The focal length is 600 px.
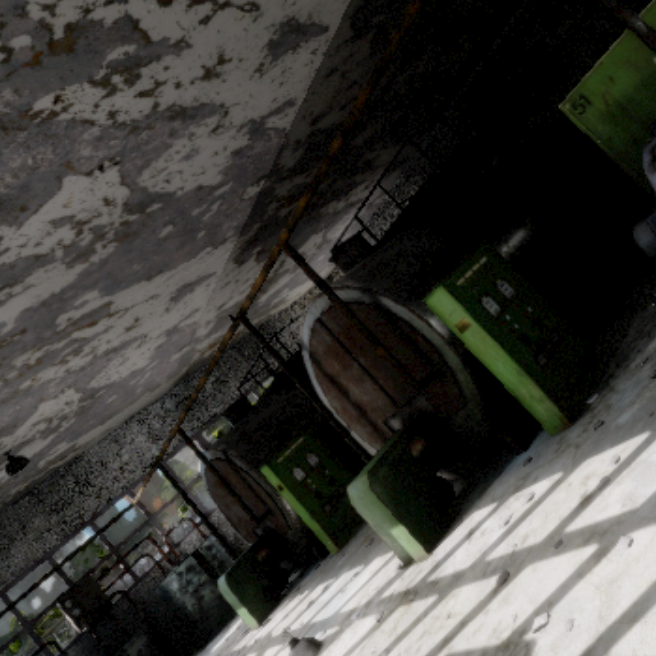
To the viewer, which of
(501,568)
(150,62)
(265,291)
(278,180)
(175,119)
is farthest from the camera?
(265,291)

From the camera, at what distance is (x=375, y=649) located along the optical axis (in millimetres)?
7457

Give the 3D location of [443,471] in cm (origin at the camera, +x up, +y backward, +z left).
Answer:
(-219, -991, -191)

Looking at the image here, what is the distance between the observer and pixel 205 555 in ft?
65.8

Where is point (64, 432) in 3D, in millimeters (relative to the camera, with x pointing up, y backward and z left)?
(-2555, -18436, 6950)

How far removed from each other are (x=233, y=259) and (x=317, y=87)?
628 cm

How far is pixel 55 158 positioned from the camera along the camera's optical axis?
790 cm

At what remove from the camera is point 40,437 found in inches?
680

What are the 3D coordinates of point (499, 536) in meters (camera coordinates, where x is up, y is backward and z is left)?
(-2.21, -6.82, -1.92)

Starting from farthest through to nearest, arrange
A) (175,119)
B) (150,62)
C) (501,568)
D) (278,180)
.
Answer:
(278,180) > (175,119) > (150,62) > (501,568)

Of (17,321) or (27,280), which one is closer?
(27,280)

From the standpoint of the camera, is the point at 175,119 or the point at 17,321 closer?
the point at 175,119

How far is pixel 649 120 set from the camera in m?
6.19

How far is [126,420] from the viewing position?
74.6 feet

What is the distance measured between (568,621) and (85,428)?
17.5 metres

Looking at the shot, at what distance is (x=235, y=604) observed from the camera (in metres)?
15.2

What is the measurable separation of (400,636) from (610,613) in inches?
136

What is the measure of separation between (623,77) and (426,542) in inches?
253

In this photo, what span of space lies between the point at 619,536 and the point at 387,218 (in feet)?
66.3

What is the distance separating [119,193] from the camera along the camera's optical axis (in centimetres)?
965

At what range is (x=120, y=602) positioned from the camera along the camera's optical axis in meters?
20.6

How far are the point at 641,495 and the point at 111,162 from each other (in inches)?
307
